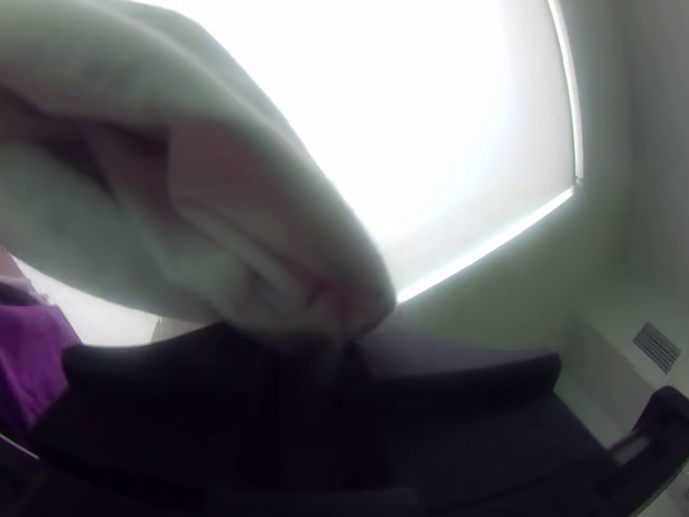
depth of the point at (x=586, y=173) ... 78.4 centimetres
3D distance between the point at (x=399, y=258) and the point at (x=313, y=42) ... 47.8 centimetres
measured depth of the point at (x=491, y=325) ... 97.1 centimetres
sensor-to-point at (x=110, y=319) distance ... 56.4 centimetres
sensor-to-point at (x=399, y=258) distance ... 72.8 centimetres
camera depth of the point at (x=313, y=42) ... 45.5 centimetres
